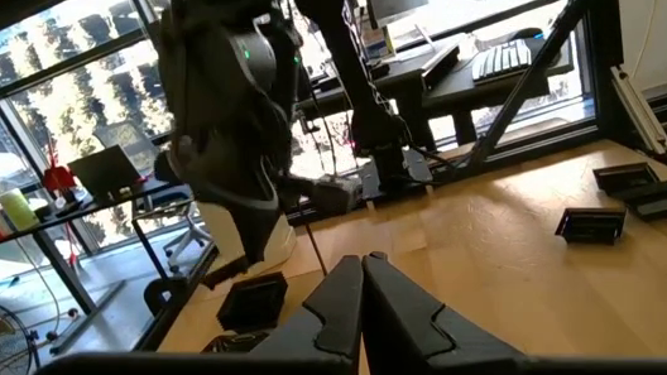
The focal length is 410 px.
Please give distance of the point at <662, 35> from the point at <404, 255>. I need it in inches. Approximately 109.7 inches
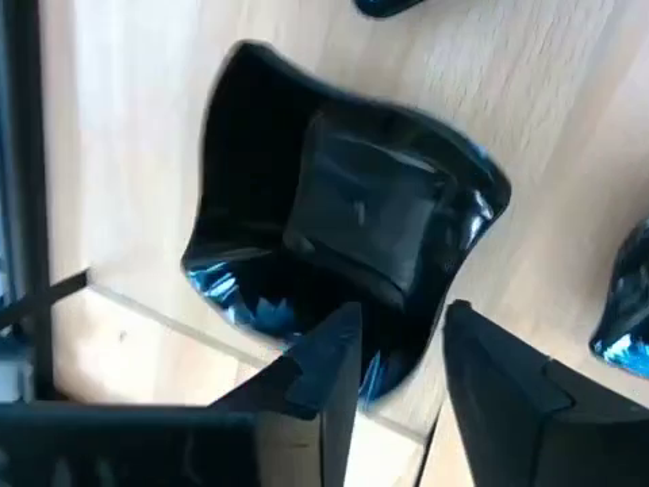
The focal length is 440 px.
Please give distance of the point at <156, 119> from the point at <473, 341>. I need it in inches. Approximately 8.6 inches
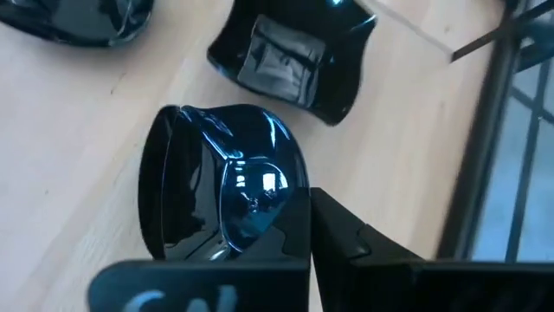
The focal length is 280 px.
Please give distance of the point at <129, 123> from the point at <76, 178>. I need it in inches. Approximately 2.0 inches
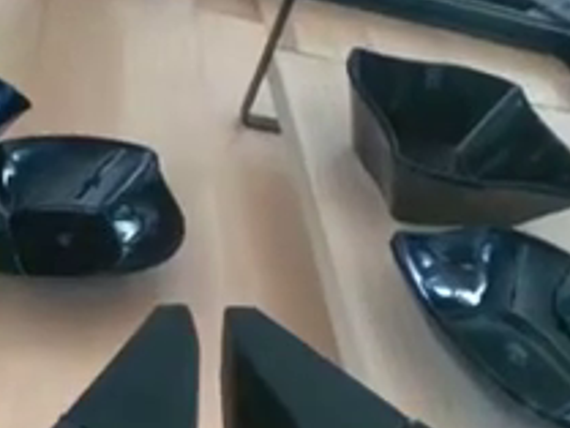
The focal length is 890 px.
Please give distance of the point at <388, 178> from the point at <58, 298>. I need it in inches. Approximately 5.6 inches
